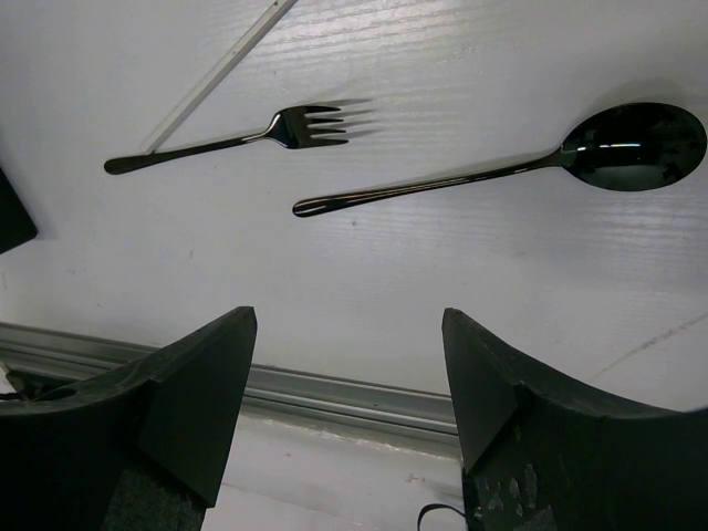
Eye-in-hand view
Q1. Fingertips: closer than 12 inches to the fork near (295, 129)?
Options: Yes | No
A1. Yes

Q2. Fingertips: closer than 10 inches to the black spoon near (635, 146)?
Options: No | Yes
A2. Yes

